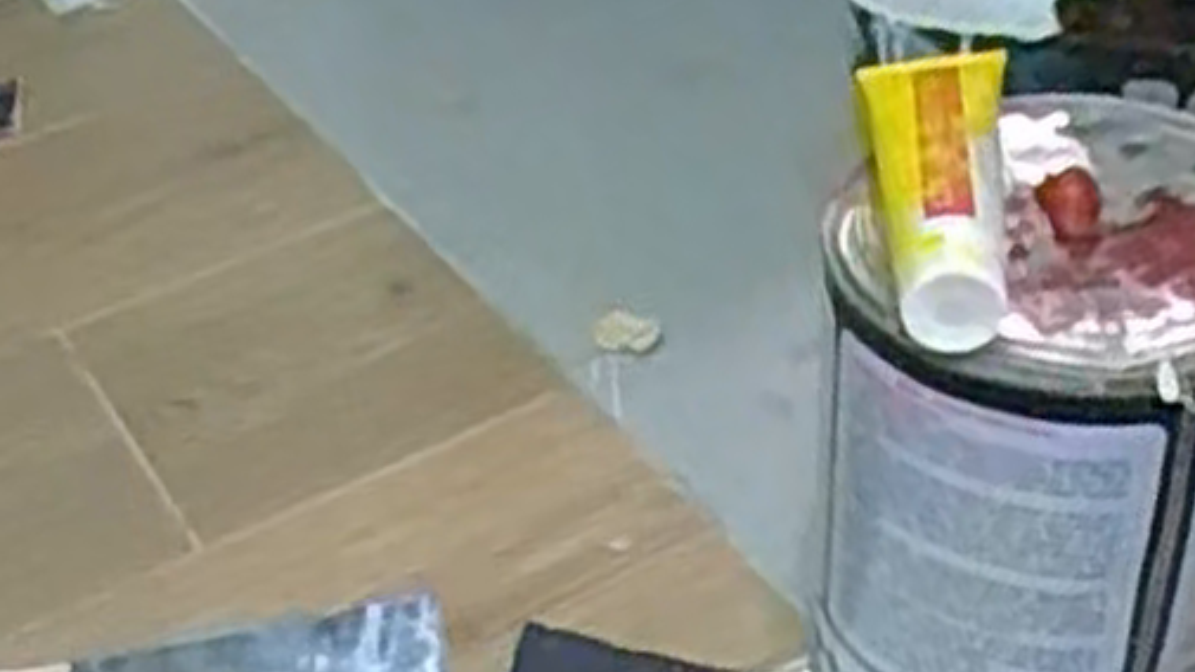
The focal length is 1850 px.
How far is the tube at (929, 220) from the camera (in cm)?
62.2
